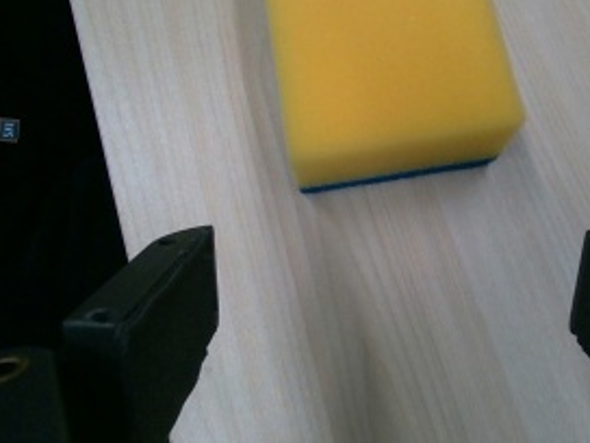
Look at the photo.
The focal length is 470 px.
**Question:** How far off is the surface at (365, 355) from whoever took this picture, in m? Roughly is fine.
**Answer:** about 0.15 meters

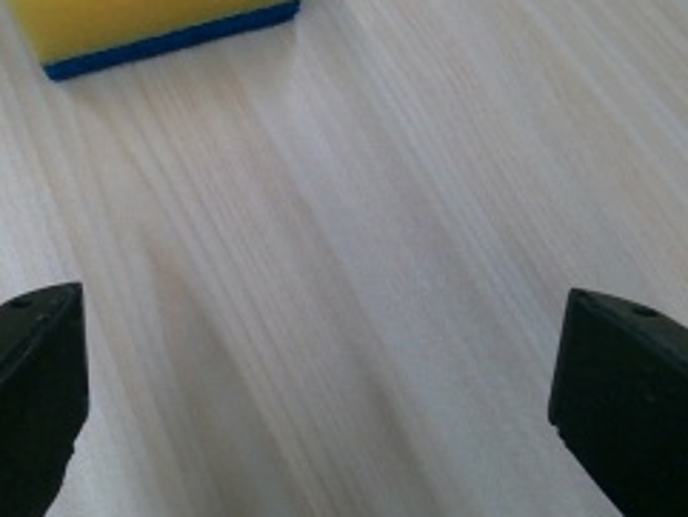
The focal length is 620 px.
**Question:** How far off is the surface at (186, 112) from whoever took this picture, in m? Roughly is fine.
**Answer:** about 0.16 meters

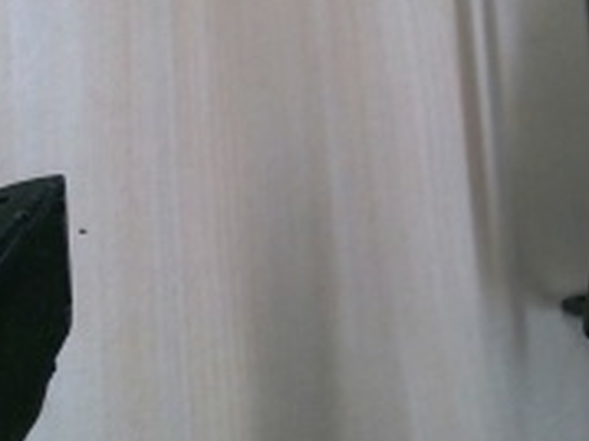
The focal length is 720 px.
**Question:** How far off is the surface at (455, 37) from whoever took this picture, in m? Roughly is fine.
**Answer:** about 0.18 meters

